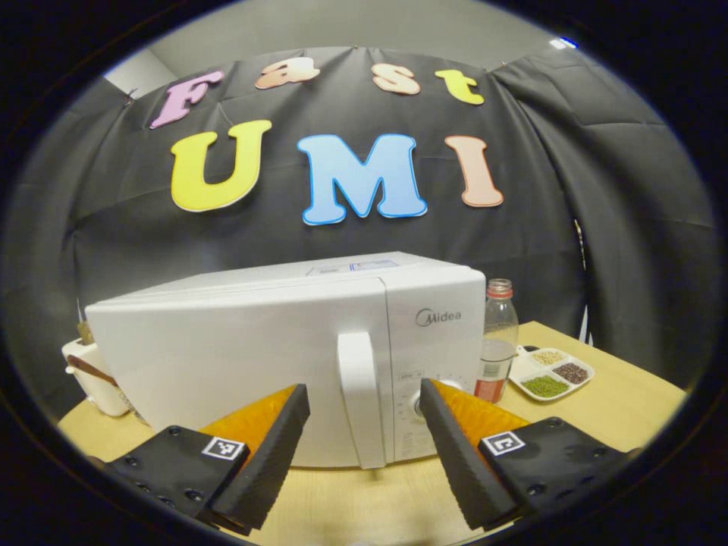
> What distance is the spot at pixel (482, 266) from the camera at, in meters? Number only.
0.678
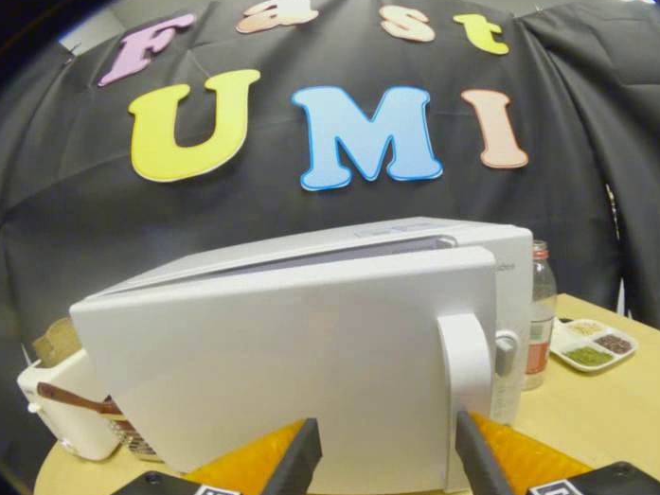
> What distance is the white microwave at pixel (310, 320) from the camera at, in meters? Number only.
0.156
